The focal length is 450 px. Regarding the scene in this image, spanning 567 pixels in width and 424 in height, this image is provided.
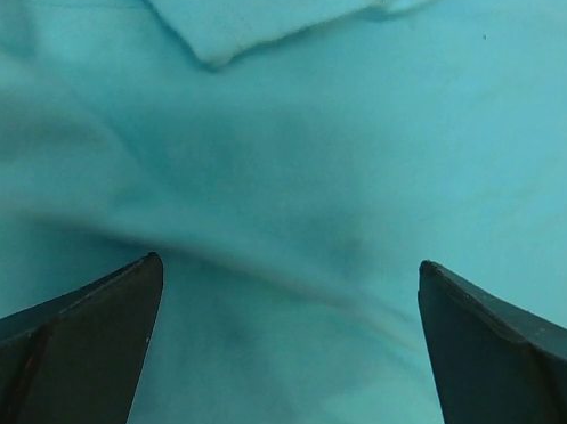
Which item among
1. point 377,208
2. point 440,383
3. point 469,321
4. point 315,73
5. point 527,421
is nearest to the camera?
point 527,421

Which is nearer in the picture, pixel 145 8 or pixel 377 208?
pixel 145 8

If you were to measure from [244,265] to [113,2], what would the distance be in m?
0.100

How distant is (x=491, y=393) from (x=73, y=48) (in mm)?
148

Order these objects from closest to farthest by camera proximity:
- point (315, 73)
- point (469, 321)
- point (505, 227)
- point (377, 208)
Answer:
point (469, 321)
point (315, 73)
point (377, 208)
point (505, 227)

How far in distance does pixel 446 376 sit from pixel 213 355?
9.1 centimetres

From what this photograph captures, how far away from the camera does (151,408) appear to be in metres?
0.163

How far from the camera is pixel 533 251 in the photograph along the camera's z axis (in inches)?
10.43

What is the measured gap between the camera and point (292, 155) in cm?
18.0

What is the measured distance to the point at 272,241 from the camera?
18.0 cm

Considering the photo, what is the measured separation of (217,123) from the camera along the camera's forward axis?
0.164m

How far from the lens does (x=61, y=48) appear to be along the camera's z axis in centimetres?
13.9

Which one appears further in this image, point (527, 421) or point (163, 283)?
point (163, 283)

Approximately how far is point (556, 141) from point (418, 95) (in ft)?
0.391

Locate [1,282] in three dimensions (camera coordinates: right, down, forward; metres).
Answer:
(-0.085, 0.021, 0.138)

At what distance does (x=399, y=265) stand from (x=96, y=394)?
14.8 cm

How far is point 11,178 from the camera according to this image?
13.7cm

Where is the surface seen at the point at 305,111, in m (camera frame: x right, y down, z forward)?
(0.009, -0.041, 0.181)

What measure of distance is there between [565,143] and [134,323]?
27.2 cm

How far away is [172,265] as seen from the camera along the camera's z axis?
0.532 ft

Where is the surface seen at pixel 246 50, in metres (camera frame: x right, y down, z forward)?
(-0.013, -0.060, 0.167)

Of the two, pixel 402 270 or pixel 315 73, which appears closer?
pixel 315 73

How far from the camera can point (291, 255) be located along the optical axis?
18.4cm
